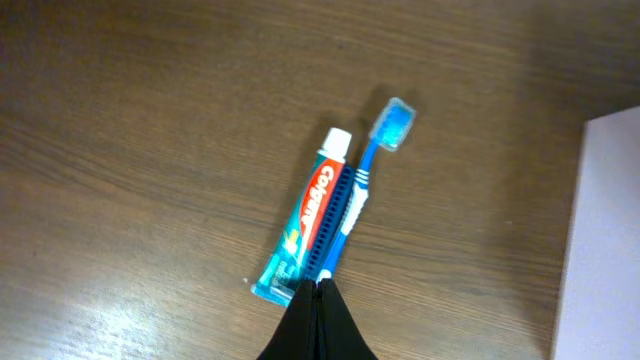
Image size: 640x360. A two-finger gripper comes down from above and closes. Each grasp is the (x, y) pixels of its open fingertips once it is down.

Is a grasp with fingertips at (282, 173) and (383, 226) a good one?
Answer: Yes

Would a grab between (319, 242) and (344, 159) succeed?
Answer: No

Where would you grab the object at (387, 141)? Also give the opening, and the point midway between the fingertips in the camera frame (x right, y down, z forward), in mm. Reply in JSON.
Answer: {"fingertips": [[294, 181], [370, 221]], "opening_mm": 68, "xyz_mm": [9, 16, 256]}

